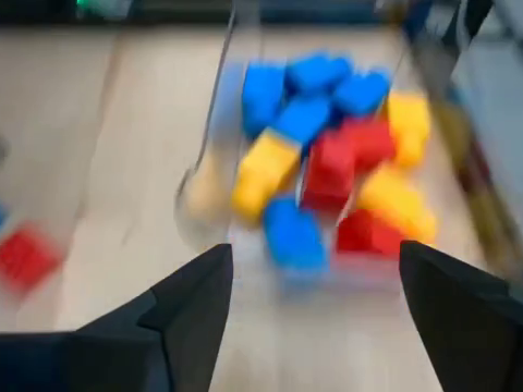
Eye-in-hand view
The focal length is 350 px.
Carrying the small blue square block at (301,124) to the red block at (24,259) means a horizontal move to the left in the frame.
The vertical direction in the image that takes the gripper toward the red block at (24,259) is down.
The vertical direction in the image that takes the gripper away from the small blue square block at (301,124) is down.
